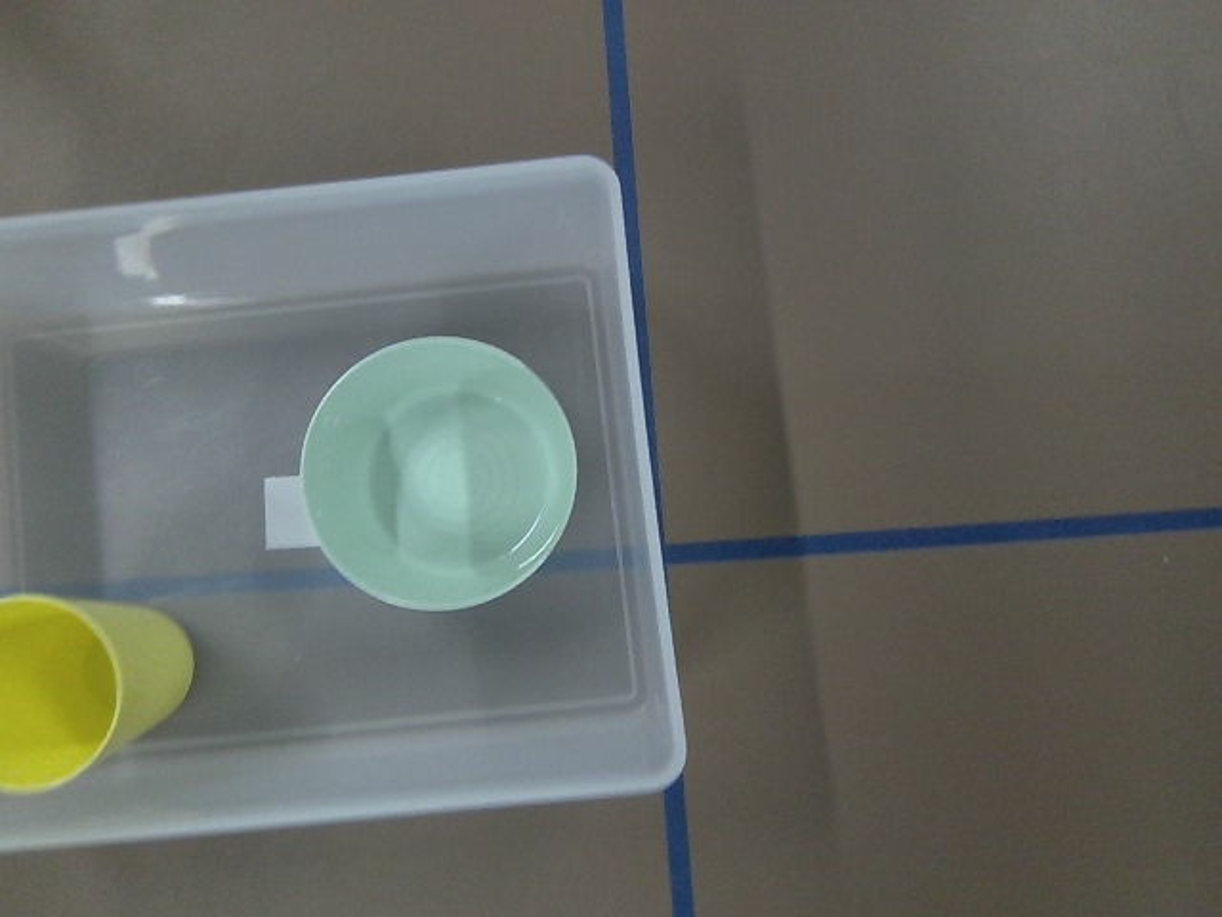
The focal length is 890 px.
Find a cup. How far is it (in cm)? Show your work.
Pixel: (440, 453)
Opposite edges: (302, 473), (575, 473)
Size in the image = 575 - 302 = 273 px
Physical size ~ 12.1 cm
Depth = focal length * physical size / size in the image = 890 * 12.1 / 273 = 39.4 cm
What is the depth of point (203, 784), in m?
0.381
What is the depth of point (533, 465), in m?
0.430
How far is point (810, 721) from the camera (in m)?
0.418
